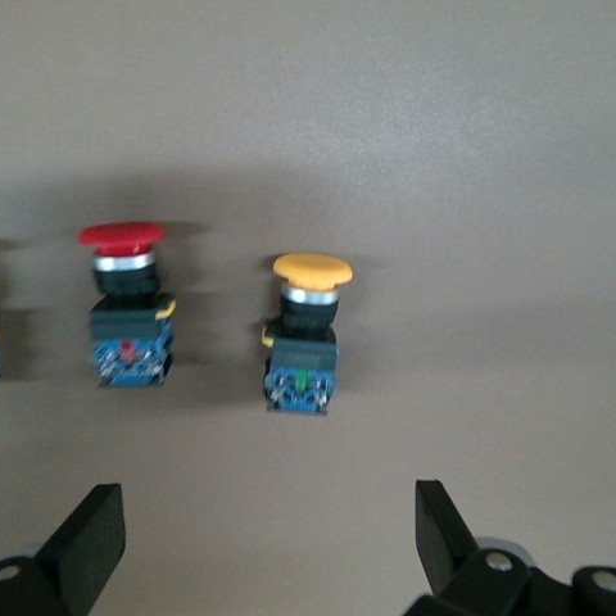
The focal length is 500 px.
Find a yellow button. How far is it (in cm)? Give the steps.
Position in the image: (306, 270)
Edge pixels: (275, 272), (352, 272)
Size in pixels = 352 − 275 = 77 px
True size ≈ 3.8 cm
Distance = focal length × true size ÷ size in pixels = 500 × 3.8 ÷ 77 = 24.7 cm
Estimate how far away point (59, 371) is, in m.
0.275
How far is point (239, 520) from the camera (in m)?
0.310
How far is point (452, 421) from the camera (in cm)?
30.0
